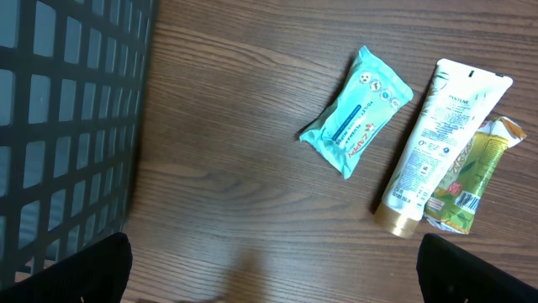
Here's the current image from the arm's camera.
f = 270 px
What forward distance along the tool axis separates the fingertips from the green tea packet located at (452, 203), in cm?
~17.7 cm.
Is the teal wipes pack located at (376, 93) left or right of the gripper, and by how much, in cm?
Right by 11.8 cm.
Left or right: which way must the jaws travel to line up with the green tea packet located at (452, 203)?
Right.
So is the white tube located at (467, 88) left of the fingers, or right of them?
Right.
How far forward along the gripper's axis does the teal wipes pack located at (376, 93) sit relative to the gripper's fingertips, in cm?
~23.2 cm.
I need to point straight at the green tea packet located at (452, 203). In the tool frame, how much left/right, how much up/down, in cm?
Right by 20.4 cm and down by 11.2 cm.
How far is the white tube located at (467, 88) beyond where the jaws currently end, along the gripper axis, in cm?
~23.8 cm.
